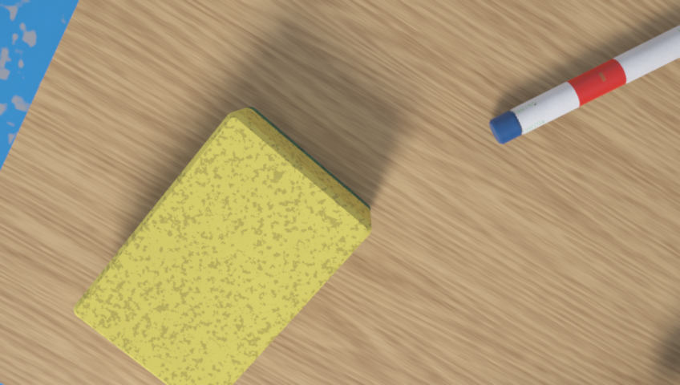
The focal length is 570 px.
**Question:** What's nearer the camera in this picture, the sponge located at (226, 256) or point (407, 278)? Answer in a sentence.
**Answer:** It looks like the sponge located at (226, 256) is nearer.

**Question:** For the log: distance between the marker located at (587, 87) and the sponge located at (226, 256)? Answer in a sentence.
**Answer:** The distance is about 16.1 centimeters.

**Question:** Is point (465, 374) nearer the camera than the marker located at (587, 87) is? (yes/no)
**Answer:** no

**Question:** Estimate how far from the lens point (167, 246) is. Answer in a sentence.
**Answer:** The camera is 22.6 centimeters from point (167, 246).

**Question:** How far from the camera would you say point (565, 327) is? Answer in a sentence.
**Answer:** It's roughly 26.3 centimeters from the lens.

